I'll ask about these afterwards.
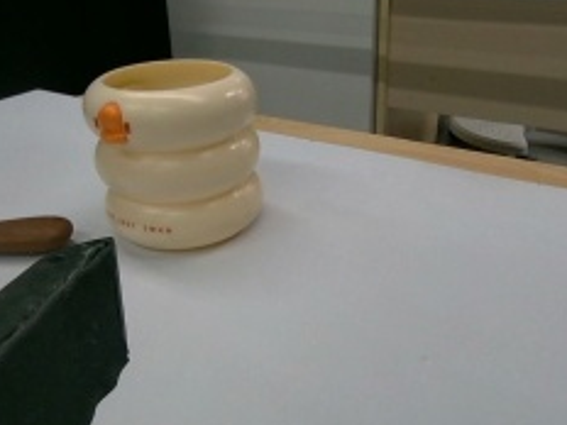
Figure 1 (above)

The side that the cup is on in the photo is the left.
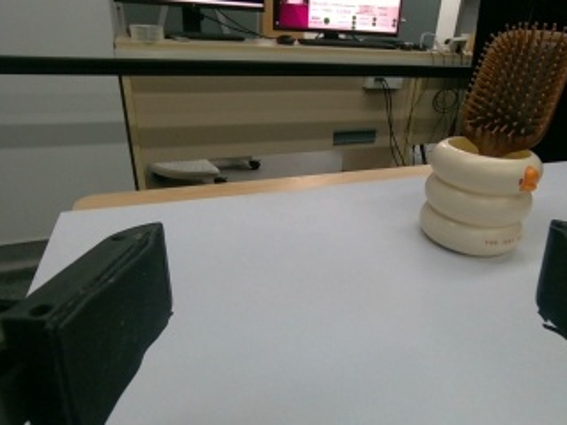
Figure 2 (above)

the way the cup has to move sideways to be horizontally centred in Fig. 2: left.
